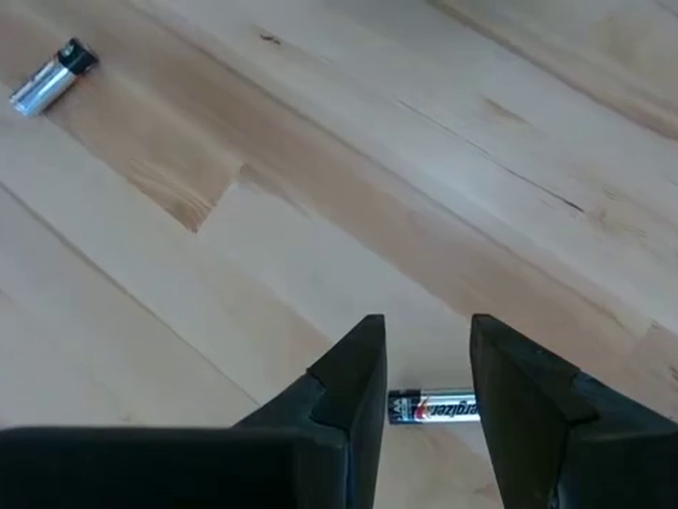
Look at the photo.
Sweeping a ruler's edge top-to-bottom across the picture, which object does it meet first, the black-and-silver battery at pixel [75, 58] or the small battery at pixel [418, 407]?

the black-and-silver battery

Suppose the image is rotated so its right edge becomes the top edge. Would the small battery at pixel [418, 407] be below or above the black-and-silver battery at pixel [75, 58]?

above

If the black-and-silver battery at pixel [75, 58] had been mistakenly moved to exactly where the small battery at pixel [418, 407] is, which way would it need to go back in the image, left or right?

left

